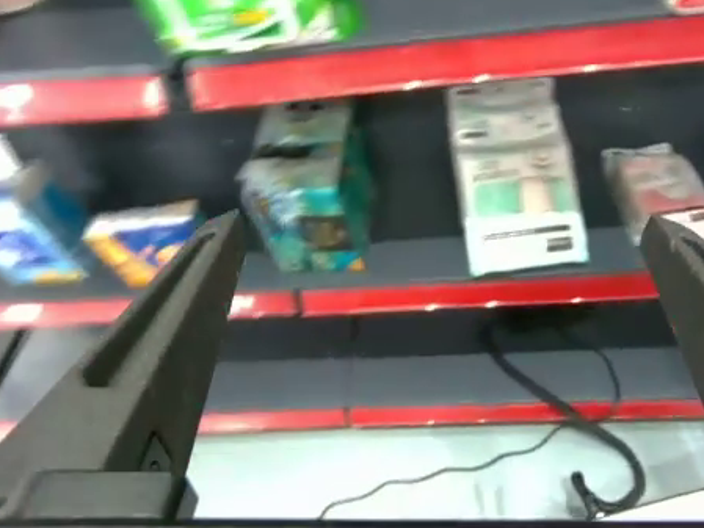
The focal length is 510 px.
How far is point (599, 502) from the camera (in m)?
1.03
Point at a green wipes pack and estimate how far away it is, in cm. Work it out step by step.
Pixel: (223, 8)
Edges: (145, 8), (353, 8)
Apparent size = 353 - 145 = 208 px
True size ~ 19.3 cm
Depth = focal length * true size / apparent size = 510 * 19.3 / 208 = 47.3 cm
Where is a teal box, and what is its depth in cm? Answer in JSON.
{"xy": [18, 220], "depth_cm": 74.7}
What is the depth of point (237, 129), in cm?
90.4
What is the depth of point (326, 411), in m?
1.05
